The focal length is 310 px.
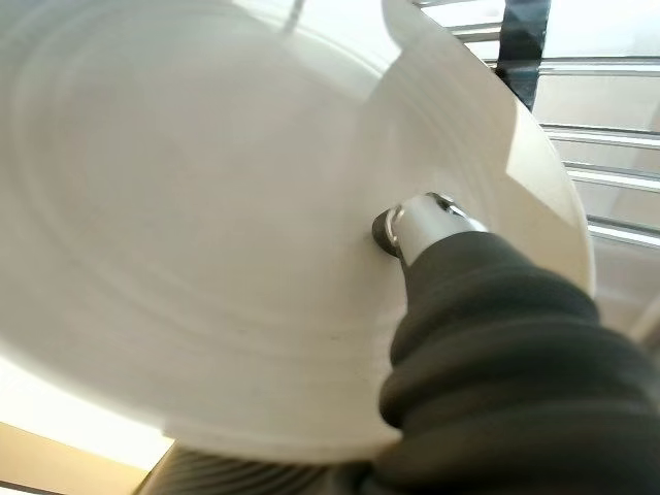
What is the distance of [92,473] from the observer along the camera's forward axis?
1.463ft

